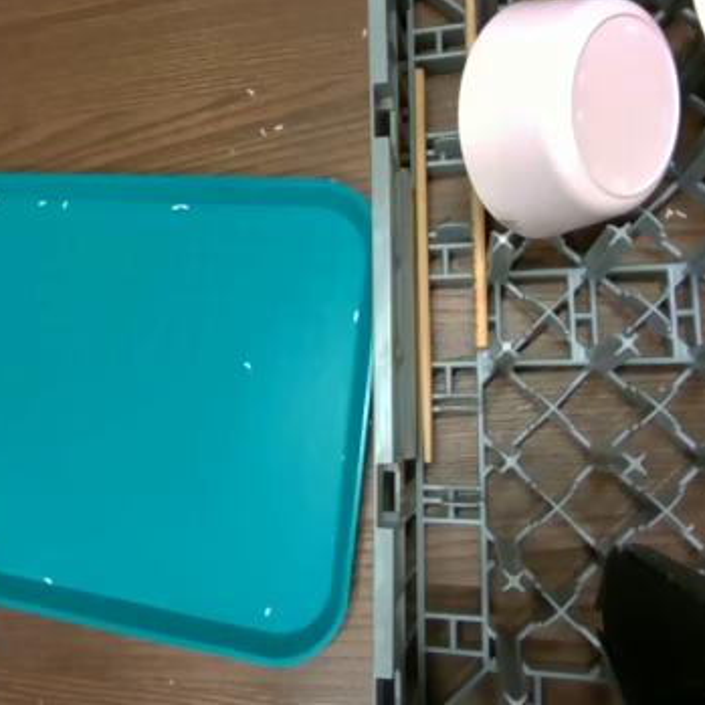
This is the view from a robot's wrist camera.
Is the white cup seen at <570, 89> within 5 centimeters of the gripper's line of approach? no
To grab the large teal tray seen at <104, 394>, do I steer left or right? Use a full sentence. With respect to the fingers, the large teal tray is located on the left.
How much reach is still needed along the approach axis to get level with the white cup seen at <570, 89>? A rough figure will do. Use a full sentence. The forward distance from the fingertips along the gripper's pointing direction to the white cup seen at <570, 89> is 23 centimeters.
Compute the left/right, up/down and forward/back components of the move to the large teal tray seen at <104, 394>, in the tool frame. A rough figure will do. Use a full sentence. Move the gripper 13 centimeters to the left, 15 centimeters down and 33 centimeters forward.
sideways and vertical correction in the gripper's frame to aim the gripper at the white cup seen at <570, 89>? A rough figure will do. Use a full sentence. Move the gripper 12 centimeters to the right and 5 centimeters up.
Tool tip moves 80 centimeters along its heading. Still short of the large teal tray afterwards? no
